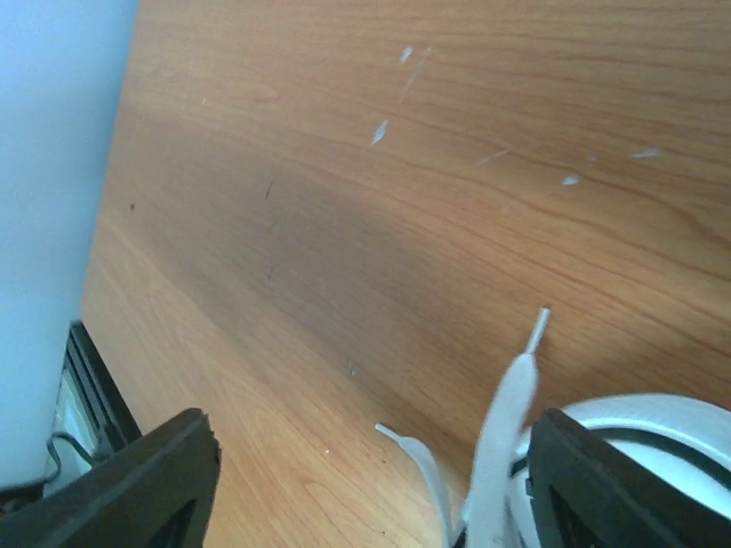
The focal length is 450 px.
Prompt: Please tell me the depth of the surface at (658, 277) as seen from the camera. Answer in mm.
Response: 140 mm

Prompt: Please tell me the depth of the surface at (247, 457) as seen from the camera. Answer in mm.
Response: 297 mm

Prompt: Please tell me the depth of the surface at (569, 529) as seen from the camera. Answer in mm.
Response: 78 mm

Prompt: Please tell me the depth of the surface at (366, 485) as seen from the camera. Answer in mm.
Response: 223 mm

